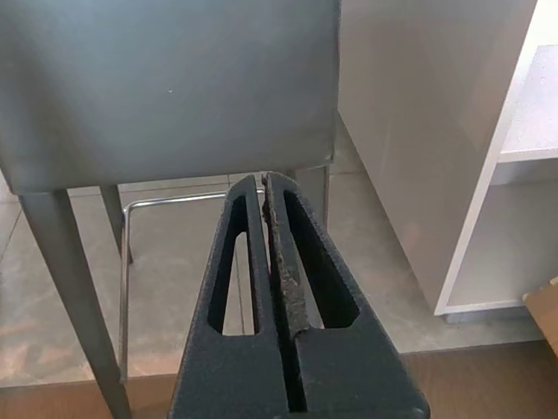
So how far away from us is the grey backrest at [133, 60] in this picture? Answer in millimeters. Looking through the camera, the grey backrest at [133, 60] is about 444 mm away.
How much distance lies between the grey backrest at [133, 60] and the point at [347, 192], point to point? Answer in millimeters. The actual distance between the grey backrest at [133, 60] and the point at [347, 192] is close to 975 mm.
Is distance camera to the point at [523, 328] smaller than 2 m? Yes
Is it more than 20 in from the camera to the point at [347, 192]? Yes
